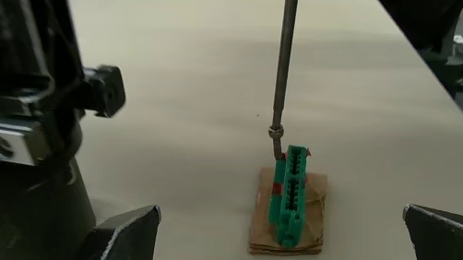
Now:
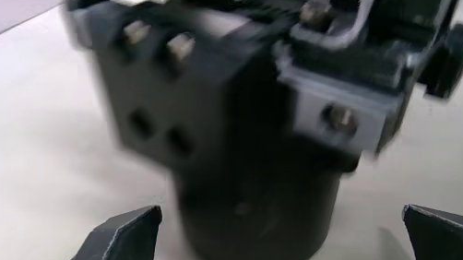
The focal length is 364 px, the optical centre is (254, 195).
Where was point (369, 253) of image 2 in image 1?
hidden
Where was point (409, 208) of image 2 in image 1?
on the gripper
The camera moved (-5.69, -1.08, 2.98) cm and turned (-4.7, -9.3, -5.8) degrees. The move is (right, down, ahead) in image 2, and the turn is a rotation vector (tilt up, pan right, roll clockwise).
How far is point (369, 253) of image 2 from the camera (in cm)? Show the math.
In image 1: hidden, so can't triangulate
Estimated depth ~ 10.9 cm
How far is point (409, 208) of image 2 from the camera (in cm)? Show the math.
In image 1: it moves with the camera, so can't triangulate
Estimated depth ~ 9.8 cm
